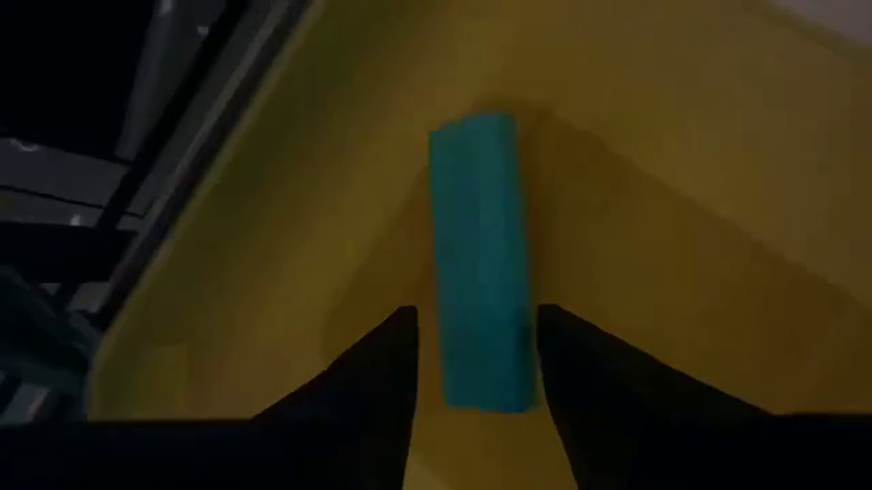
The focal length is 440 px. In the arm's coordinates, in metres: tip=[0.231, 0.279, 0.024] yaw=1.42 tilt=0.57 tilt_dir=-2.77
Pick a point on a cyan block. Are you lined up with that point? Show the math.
Cyan block: at (480, 259)
Where the gripper would land: (482, 325)
Gap right in the picture ~ -0.001 m
Gap up in the picture ~ 0.017 m
Picture right, in the arm's axes = (cos(yaw), sin(yaw)) = (cos(1.42), sin(1.42)) = (0.150, 0.989)
Picture up, in the arm's axes = (-sin(yaw), cos(yaw)) = (-0.989, 0.150)
Move = gap right * picture right + gap up * picture up = -0.001 * (0.150, 0.989) + 0.017 * (-0.989, 0.150) = (-0.017, 0.002) m
New position = tip + move = (0.231, 0.279) + (-0.017, 0.002) = (0.214, 0.281) m
Distance to move = sqrt((-0.017)**2 + 0.002**2) = 0.017 m
Lined up (within 0.02 m)? 0.017 < 0.02, so yes
